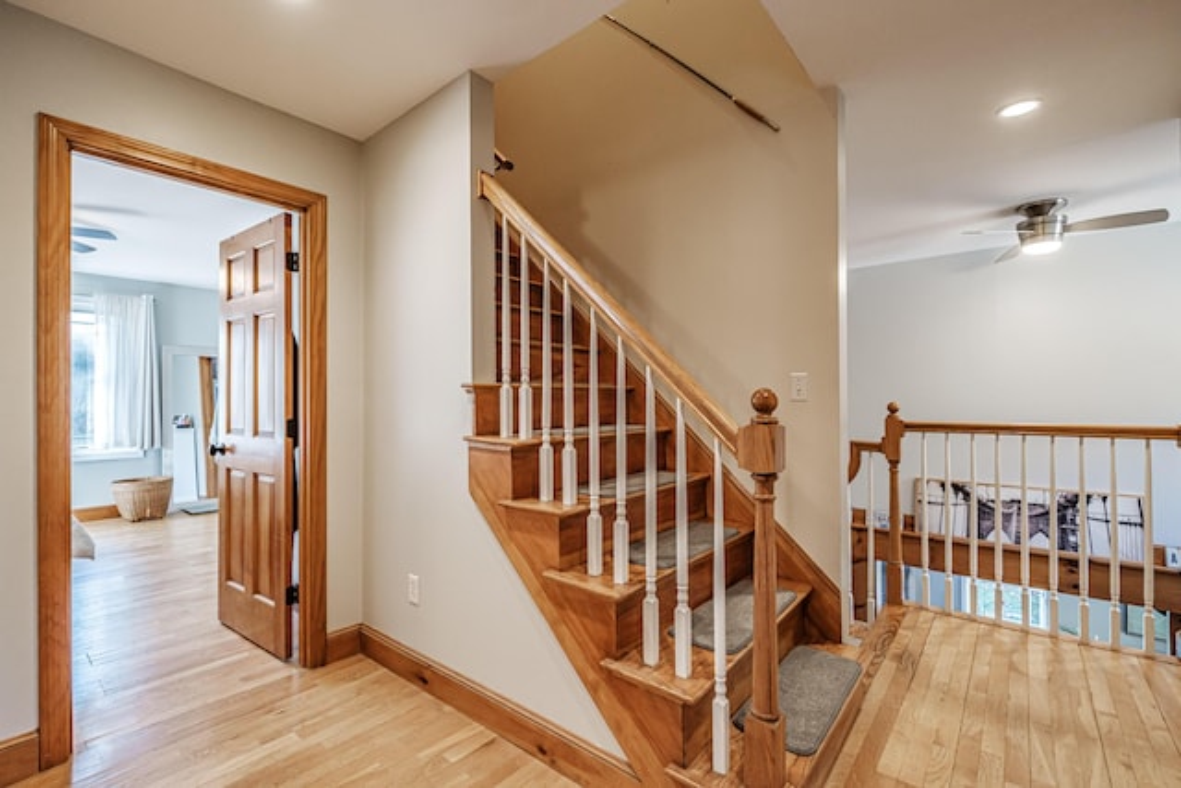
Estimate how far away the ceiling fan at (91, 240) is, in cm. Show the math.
Opposite edges: (71, 238), (117, 238)
Actual span ~ 34.8 cm
Apparent span = 117 - 71 = 46 px
Focal length ~ 540 px
Distance = focal length * actual span / apparent span = 540 * 34.8 / 46 = 408.5 cm
